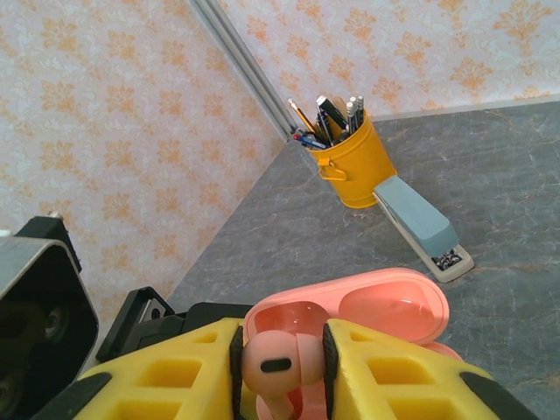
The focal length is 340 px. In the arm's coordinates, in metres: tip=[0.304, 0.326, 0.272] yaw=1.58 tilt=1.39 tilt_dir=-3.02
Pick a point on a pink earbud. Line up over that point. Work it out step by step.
Pink earbud: pixel (281, 360)
Spot straight below the gripper: (284, 335)
Gap right in the picture ≈ 0.003 m
Gap up in the picture ≈ -0.010 m
Picture right, in the arm's axes = (cos(yaw), sin(yaw)) = (cos(1.58), sin(1.58)) = (-0.009, 1.000)
Picture up, in the arm's axes = (-sin(yaw), cos(yaw)) = (-1.000, -0.009)
Move = gap right × picture right + gap up × picture up = 0.003 × (-0.009, 1.000) + (-0.010) × (-1.000, -0.009) = (0.010, 0.003) m
New position = tip + move = (0.304, 0.326) + (0.010, 0.003) = (0.314, 0.329) m
Length of the move = √(0.010² + 0.003²) = 0.010 m
Lined up already (within 0.02 m)? 0.010 < 0.02, so yes
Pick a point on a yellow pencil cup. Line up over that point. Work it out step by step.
Yellow pencil cup: pixel (356, 165)
Spot straight below the gripper: (284, 335)
Gap right in the picture ≈ 0.003 m
Gap up in the picture ≈ 0.330 m
Picture right, in the arm's axes = (cos(yaw), sin(yaw)) = (cos(1.58), sin(1.58)) = (-0.009, 1.000)
Picture up, in the arm's axes = (-sin(yaw), cos(yaw)) = (-1.000, -0.009)
Move = gap right × picture right + gap up × picture up = 0.003 × (-0.009, 1.000) + 0.330 × (-1.000, -0.009) = (-0.330, 0.000) m
New position = tip + move = (0.304, 0.326) + (-0.330, 0.000) = (-0.026, 0.326) m
Length of the move = √((-0.330)² + 0.000²) = 0.330 m
Lined up already (within 0.02 m)? 0.330 ≥ 0.02, so no
